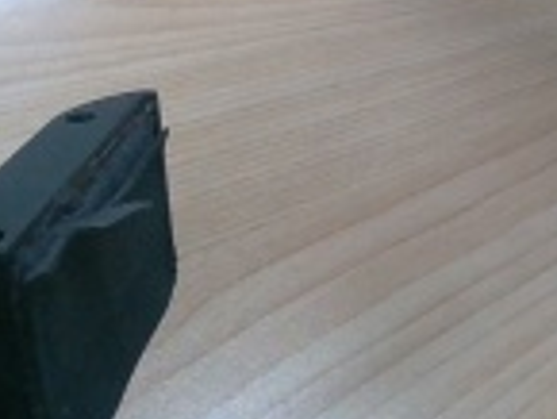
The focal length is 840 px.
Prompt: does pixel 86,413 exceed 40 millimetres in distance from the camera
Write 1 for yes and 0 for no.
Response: 1

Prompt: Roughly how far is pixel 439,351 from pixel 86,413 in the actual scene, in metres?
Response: 0.123 metres.

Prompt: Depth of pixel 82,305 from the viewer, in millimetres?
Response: 83 millimetres.

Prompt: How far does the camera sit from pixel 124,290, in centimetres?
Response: 9.2 centimetres.

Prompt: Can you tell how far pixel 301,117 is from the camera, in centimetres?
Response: 23.9 centimetres.

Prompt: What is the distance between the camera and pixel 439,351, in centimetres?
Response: 19.4 centimetres.

